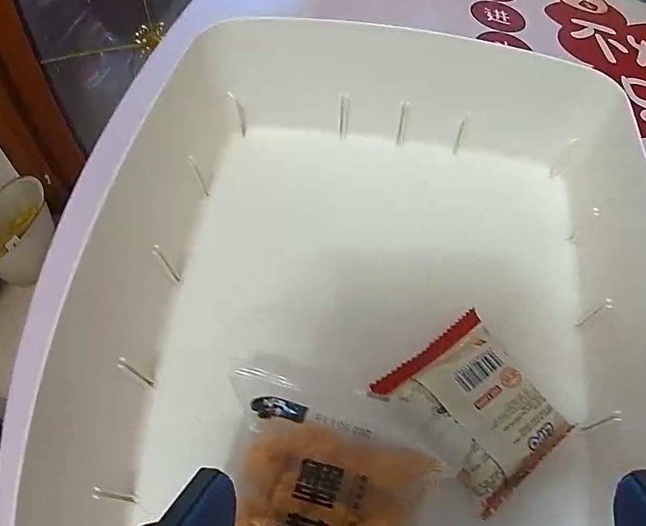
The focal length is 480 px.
Give me the difference in range between the white bin at (125, 250) and the orange snack pack at (317, 509), the first being farther. Give it in centimeters.

4.5 cm

Give me the difference in range between the spot at (339, 179) and the red-edged white snack packet at (474, 403), the first being farther. Give it in centimeters.

8.5 cm

Give me the difference in range between the spot at (534, 217) and the spot at (164, 417), the first being farther. Give it in centimeters.

5.3 cm

Give me the difference in range between the spot at (13, 230) and the spot at (546, 346), the first being farther. Give it in centimeters.

78.4 cm

